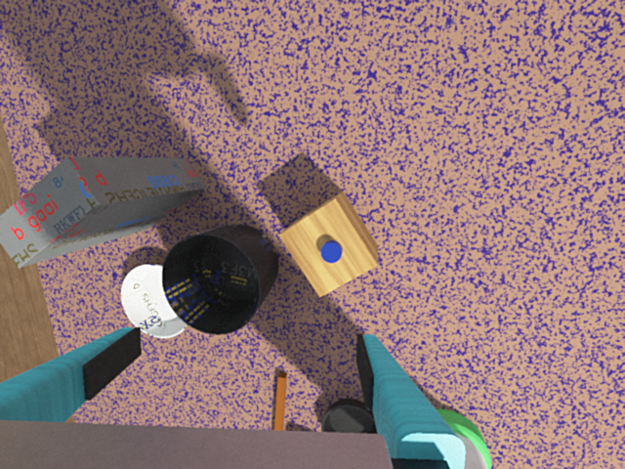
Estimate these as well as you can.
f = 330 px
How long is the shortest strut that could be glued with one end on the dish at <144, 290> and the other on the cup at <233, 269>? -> ~1.1cm
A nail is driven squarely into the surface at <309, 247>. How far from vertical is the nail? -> ~0°
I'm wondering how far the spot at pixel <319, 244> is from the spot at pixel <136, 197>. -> ~13.8cm
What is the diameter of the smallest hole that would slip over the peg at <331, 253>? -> ~1.6cm
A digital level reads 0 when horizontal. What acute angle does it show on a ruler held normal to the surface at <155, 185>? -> ~0°
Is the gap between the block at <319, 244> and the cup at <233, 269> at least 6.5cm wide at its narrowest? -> no
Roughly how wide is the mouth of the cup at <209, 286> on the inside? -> ~8.8cm
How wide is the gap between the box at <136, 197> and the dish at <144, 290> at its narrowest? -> ~3.3cm
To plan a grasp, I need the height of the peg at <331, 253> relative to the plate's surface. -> ~0.8cm
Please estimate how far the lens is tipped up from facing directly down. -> ~16°
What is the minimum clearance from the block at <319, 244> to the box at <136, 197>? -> ~9.8cm
